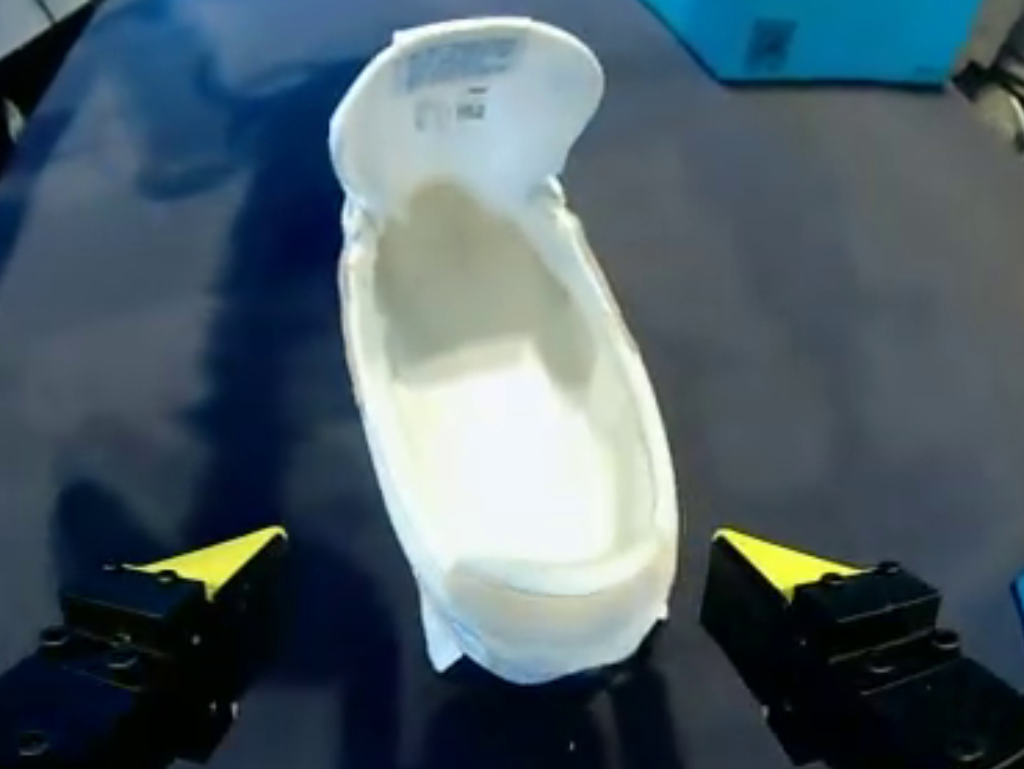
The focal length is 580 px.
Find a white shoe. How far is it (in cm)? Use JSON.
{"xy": [507, 366], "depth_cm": 24.9}
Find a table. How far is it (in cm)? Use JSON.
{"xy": [881, 289], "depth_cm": 30.0}
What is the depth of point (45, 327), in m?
0.29
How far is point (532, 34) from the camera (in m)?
0.14
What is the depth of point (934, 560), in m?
0.21
